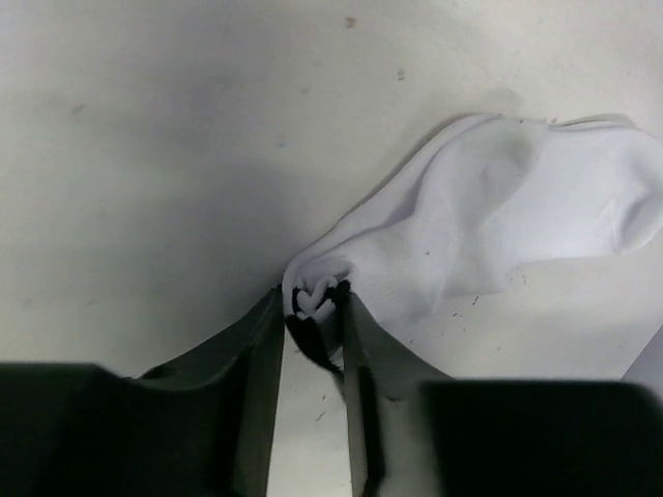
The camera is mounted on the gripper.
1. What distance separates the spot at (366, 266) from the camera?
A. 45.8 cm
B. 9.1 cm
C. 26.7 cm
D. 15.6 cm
D. 15.6 cm
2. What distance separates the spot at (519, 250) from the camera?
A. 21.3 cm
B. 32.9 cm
A. 21.3 cm
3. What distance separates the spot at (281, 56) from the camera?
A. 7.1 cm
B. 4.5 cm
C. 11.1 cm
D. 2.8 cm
C. 11.1 cm
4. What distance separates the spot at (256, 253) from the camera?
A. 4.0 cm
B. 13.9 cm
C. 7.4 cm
B. 13.9 cm
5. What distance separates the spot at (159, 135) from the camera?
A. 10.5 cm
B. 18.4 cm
A. 10.5 cm
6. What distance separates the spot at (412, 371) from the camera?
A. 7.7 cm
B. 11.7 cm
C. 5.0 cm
A. 7.7 cm
